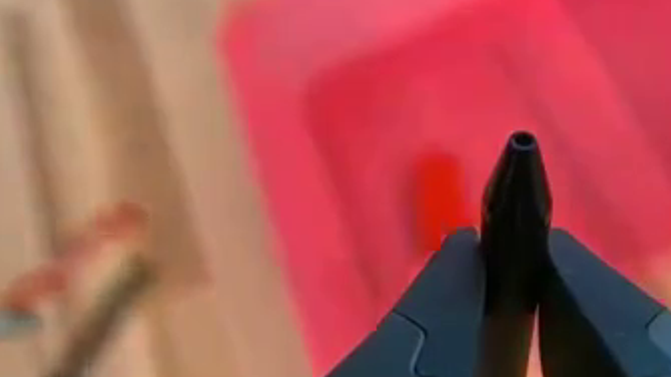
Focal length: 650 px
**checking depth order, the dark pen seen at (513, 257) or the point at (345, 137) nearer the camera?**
the dark pen seen at (513, 257)

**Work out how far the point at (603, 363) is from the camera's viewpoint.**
7 centimeters

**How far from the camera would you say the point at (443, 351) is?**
7 centimeters

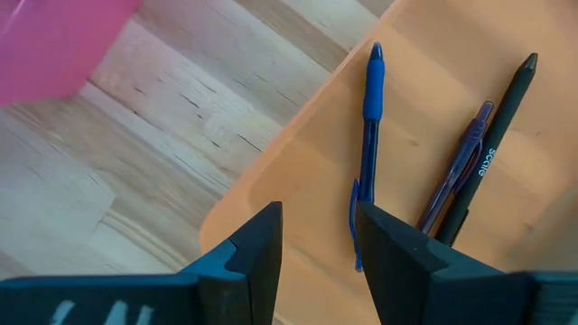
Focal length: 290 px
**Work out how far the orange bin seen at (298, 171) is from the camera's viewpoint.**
19 centimeters

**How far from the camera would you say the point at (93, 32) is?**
16 centimeters

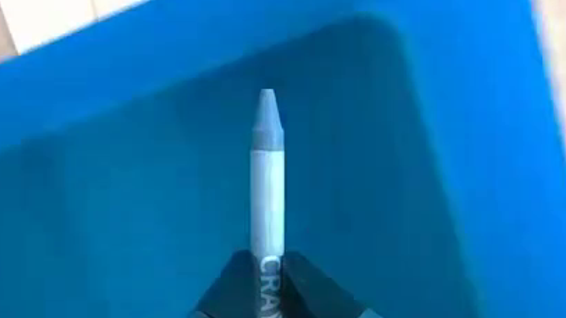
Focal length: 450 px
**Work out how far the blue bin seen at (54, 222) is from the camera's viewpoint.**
18 centimeters

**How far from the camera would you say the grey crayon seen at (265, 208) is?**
10 centimeters

